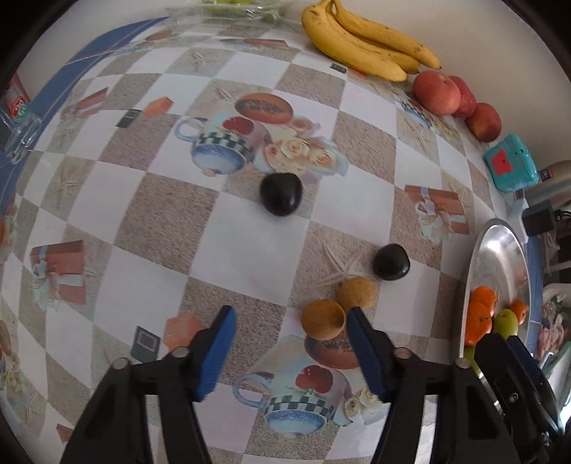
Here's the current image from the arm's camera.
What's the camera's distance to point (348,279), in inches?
Its depth is about 5.9 in.

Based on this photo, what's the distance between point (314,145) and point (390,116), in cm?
It's about 11.5 cm.

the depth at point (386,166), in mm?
Estimated at 177 mm.

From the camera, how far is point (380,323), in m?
0.148 m, roughly.

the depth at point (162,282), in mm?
It's roughly 125 mm from the lens.

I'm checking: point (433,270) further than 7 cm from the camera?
yes

